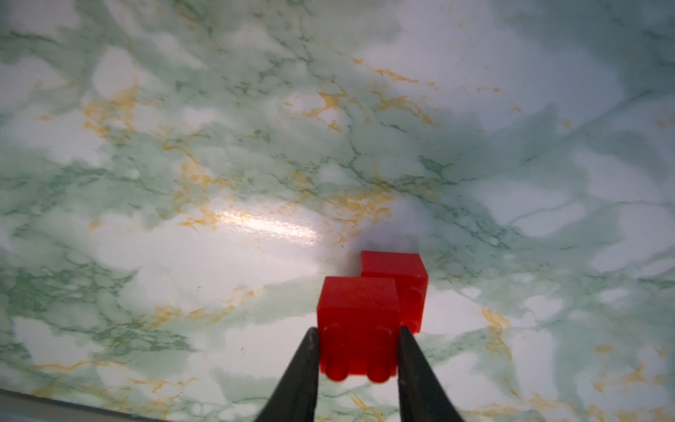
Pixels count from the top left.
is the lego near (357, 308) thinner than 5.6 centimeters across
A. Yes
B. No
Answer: A.
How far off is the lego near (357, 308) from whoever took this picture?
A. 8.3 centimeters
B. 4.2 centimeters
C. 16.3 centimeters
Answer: A.
